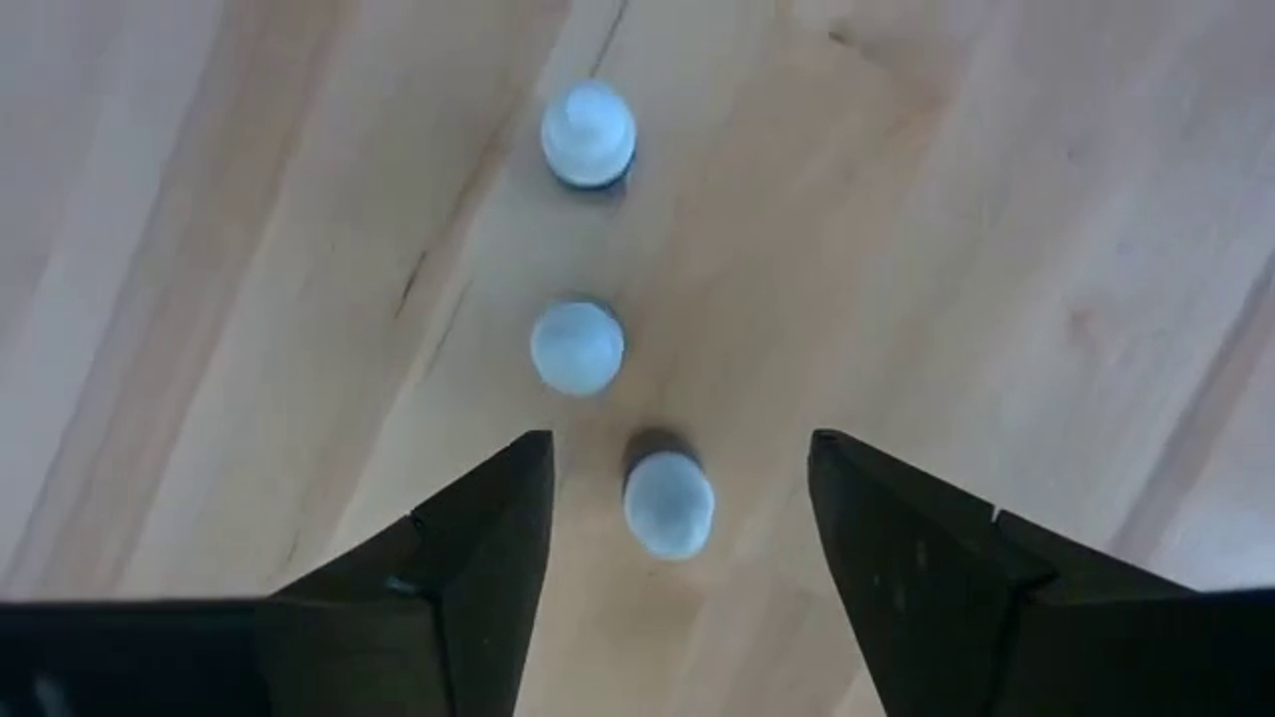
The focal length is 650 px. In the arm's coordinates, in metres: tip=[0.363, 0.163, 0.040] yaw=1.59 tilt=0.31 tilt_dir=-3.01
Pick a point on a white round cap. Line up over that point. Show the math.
White round cap: pixel (586, 126)
Going straight down, the gripper lands at: (688, 425)
Error right in the image ≈ -0.019 m
Error up in the image ≈ 0.057 m
Image right, in the arm's axes = (cos(yaw), sin(yaw)) = (cos(1.59), sin(1.59)) = (-0.019, 1.000)
Image up, in the arm's axes = (-sin(yaw), cos(yaw)) = (-1.000, -0.019)
Move = error right * image right + error up * image up = -0.019 * (-0.019, 1.000) + 0.057 * (-1.000, -0.019) = (-0.057, -0.020) m
Goal = tip + move = (0.363, 0.163) + (-0.057, -0.020) = (0.306, 0.143) m
Distance to move = sqrt((-0.057)^2 + (-0.020)^2) = 0.060 m
Lined up before moving (within 0.02 m)? 0.060 >= 0.02, so no
